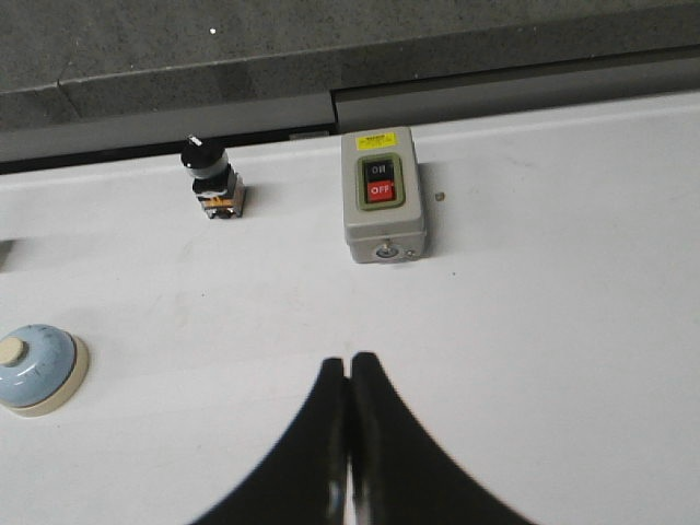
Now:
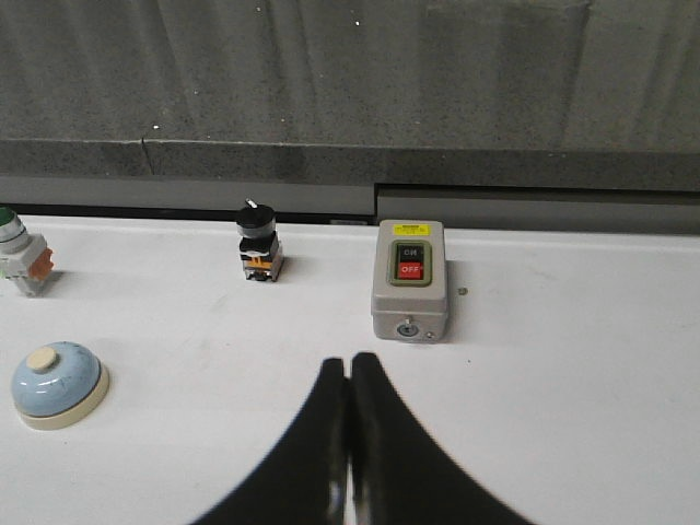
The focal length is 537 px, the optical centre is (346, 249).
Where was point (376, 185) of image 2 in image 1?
[332, 91]
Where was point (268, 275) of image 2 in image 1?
[231, 211]
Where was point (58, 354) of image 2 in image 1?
[25, 342]
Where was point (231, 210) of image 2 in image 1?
[177, 141]
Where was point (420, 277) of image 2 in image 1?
[392, 196]
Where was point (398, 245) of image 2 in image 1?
[364, 163]
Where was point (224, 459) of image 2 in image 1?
[221, 417]
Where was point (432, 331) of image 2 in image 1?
[412, 249]
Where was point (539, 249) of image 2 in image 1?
[516, 136]
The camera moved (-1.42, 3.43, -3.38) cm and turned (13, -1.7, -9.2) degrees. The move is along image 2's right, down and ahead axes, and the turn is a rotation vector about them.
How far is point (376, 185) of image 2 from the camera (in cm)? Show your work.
Match in image 1: (332, 91)
Lens distortion: small
With the camera's turn undone = (332, 91) rotated by (-13, 1.7, 9.2) degrees = (363, 218)
Parallax in y = 218 - 185 = 33 px
Pixels from centre = 218 - 249 = -31 px
Depth = (focal length · move down - pixels from centre · move ahead) / parallax = (537 · 3.43 - (-31) · (-3.38)) / 33 = (1841.91 - 104.78) / 33 = 1737.13 / 33 = 52.6 cm
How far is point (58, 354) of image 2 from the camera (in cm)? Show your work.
Match in image 1: (25, 342)
Lens distortion: small
With the camera's turn undone = (25, 342) rotated by (-13, 1.7, 9.2) degrees = (8, 416)
Parallax in y = 416 - 354 = 62 px
Pixels from centre = 416 - 249 = 167 px
Depth = (focal length · move down - pixels from centre · move ahead) / parallax = (537 · 3.43 - 167 · (-3.38)) / 62 = (1841.91 - (-564.46)) / 62 = 2406.37 / 62 = 38.8 cm
